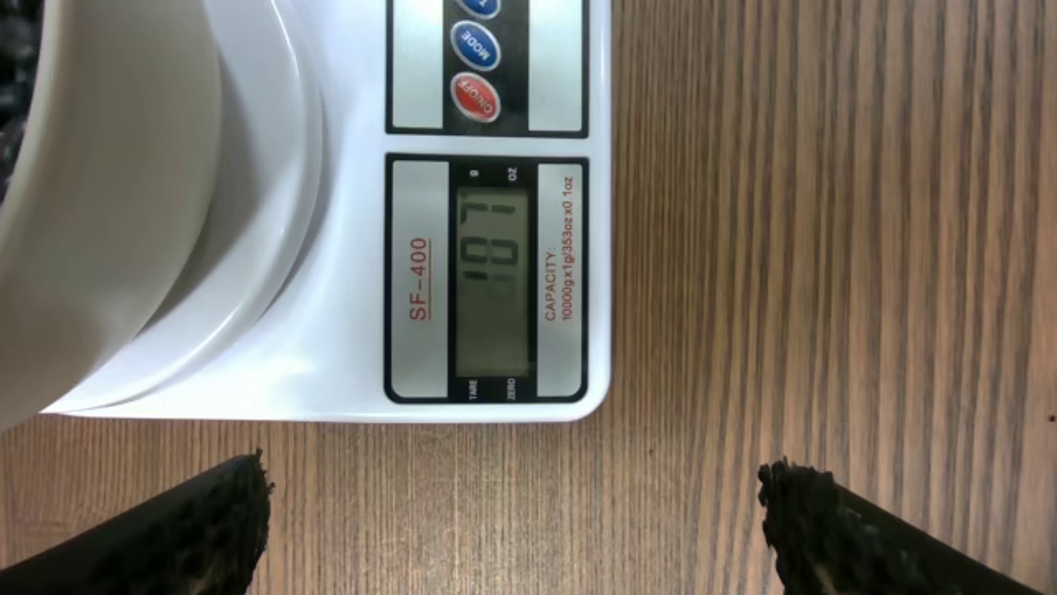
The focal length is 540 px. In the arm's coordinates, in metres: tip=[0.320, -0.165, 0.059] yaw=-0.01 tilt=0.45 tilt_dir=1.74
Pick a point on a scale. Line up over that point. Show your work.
Scale: at (390, 296)
Going straight down, the gripper lands at: (543, 418)
Error right in the image ~ -0.041 m
Error up in the image ~ 0.034 m
Image right, in the arm's axes = (cos(yaw), sin(yaw)) = (cos(-0.01), sin(-0.01)) = (1.000, -0.010)
Image up, in the arm's axes = (-sin(yaw), cos(yaw)) = (0.010, 1.000)
Move = error right * image right + error up * image up = -0.041 * (1.000, -0.010) + 0.034 * (0.010, 1.000) = (-0.041, 0.034) m
New position = tip + move = (0.320, -0.165) + (-0.041, 0.034) = (0.279, -0.131) m
Distance to move = sqrt((-0.041)**2 + 0.034**2) = 0.053 m
Lined up to begin with (within 0.02 m)? 0.053 >= 0.02, so no
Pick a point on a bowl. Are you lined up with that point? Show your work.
Bowl: at (104, 205)
Going straight down, the gripper lands at: (543, 418)
Error right in the image ~ -0.055 m
Error up in the image ~ 0.046 m
Image right, in the arm's axes = (cos(yaw), sin(yaw)) = (cos(-0.01), sin(-0.01)) = (1.000, -0.010)
Image up, in the arm's axes = (-sin(yaw), cos(yaw)) = (0.010, 1.000)
Move = error right * image right + error up * image up = -0.055 * (1.000, -0.010) + 0.046 * (0.010, 1.000) = (-0.055, 0.047) m
New position = tip + move = (0.320, -0.165) + (-0.055, 0.047) = (0.265, -0.118) m
Distance to move = sqrt((-0.055)**2 + 0.047**2) = 0.072 m
Lined up (within 0.02 m)? 0.072 >= 0.02, so no
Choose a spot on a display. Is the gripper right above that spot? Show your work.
Display: at (489, 207)
Going straight down, the gripper lands at: (543, 418)
Error right in the image ~ -0.015 m
Error up in the image ~ 0.059 m
Image right, in the arm's axes = (cos(yaw), sin(yaw)) = (cos(-0.01), sin(-0.01)) = (1.000, -0.010)
Image up, in the arm's axes = (-sin(yaw), cos(yaw)) = (0.010, 1.000)
Move = error right * image right + error up * image up = -0.015 * (1.000, -0.010) + 0.059 * (0.010, 1.000) = (-0.014, 0.059) m
New position = tip + move = (0.320, -0.165) + (-0.014, 0.059) = (0.306, -0.106) m
Distance to move = sqrt((-0.014)**2 + 0.059**2) = 0.061 m
Lined up (within 0.02 m)? 0.061 >= 0.02, so no
